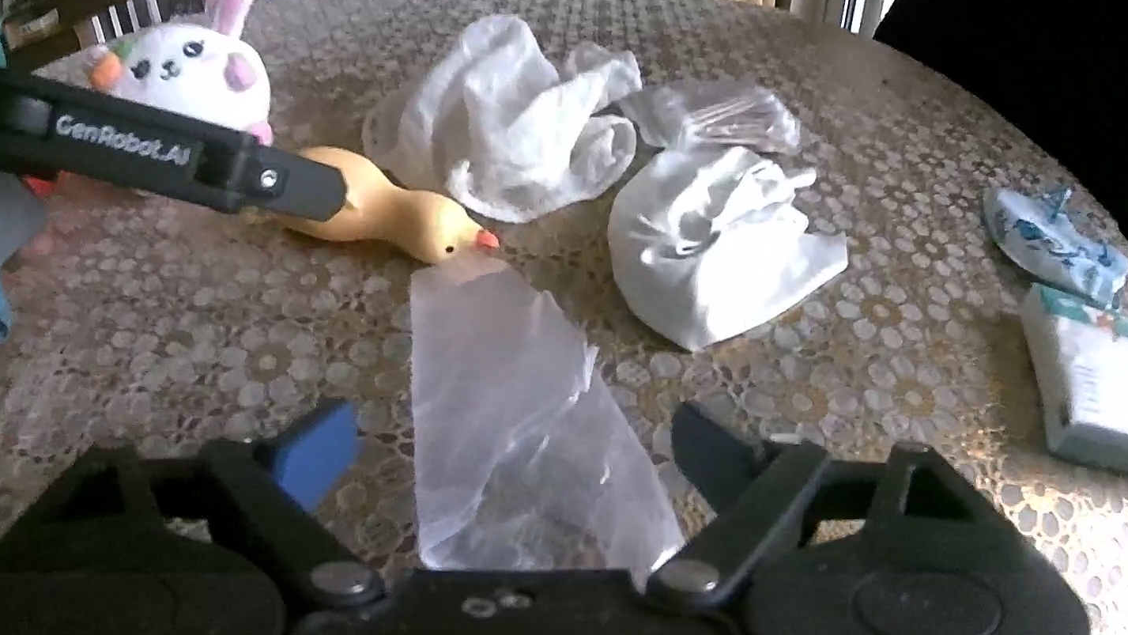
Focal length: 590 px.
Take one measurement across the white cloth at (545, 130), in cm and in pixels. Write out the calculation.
Real span ≈ 12.2 cm
Endpoints: (407, 88), (632, 157)
Span in the image = √((632 − 407)² + (157 − 88)²) = 235 px
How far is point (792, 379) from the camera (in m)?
0.20
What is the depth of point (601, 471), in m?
0.17
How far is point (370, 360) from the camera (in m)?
0.21
